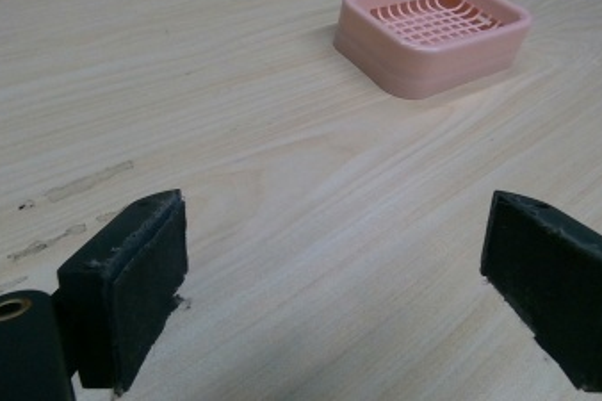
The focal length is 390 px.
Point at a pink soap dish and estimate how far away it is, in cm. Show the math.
Position in the image: (430, 32)
Endpoints: (339, 50), (530, 22)
Size in the image = sqrt((530 - 339)^2 + (50 - 22)^2) = 193 px
Actual size ≈ 12.7 cm
Distance = focal length * actual size / size in the image = 390 * 12.7 / 193 = 25.7 cm
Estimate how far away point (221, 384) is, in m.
0.13
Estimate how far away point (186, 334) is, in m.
0.14
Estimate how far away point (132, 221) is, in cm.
7.7
